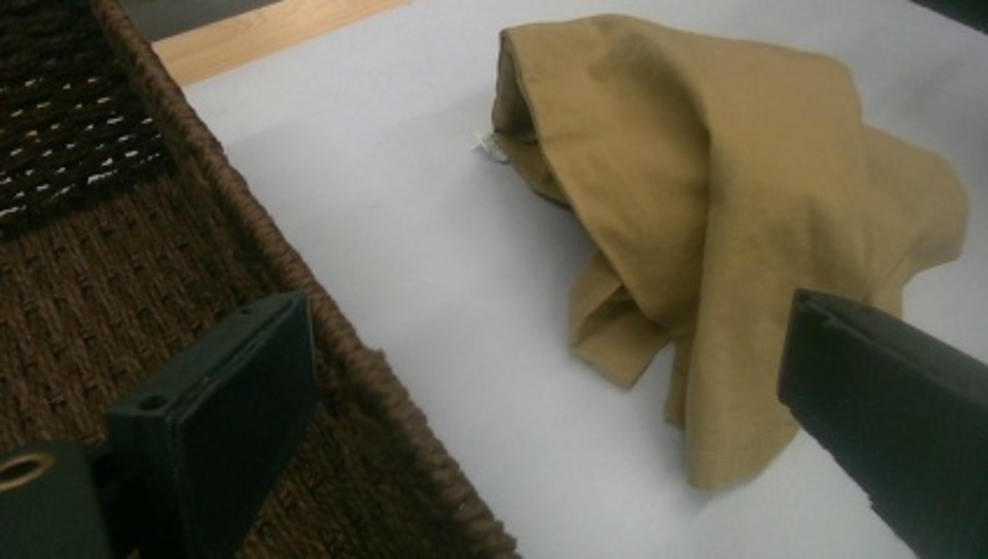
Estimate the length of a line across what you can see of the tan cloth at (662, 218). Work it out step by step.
Actual size ≈ 16.4 cm
Edge pixels: (571, 315), (818, 55)
Size in the image = √((818 − 571)² + (315 − 55)²) = 359 px
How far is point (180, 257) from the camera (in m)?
0.254
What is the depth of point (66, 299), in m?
0.238
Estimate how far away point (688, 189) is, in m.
0.208
